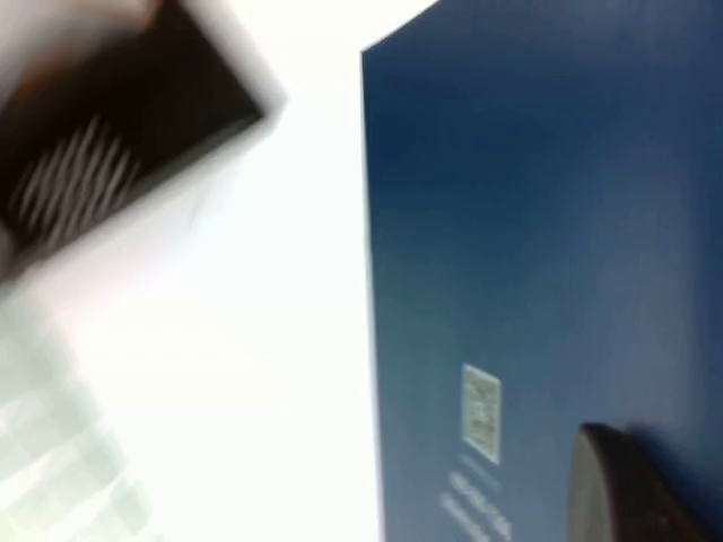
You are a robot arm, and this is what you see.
The distance between the lens and the spot at pixel (199, 190) is 51.2 centimeters.
Going straight from the spot at pixel (199, 190) to the spot at pixel (279, 147) covers 7.2 centimeters.
The scene depth at the spot at pixel (279, 147) is 49.0 centimeters.
Of the spot at pixel (198, 496) and the spot at pixel (236, 178), the lower depth value goes to the spot at pixel (236, 178).
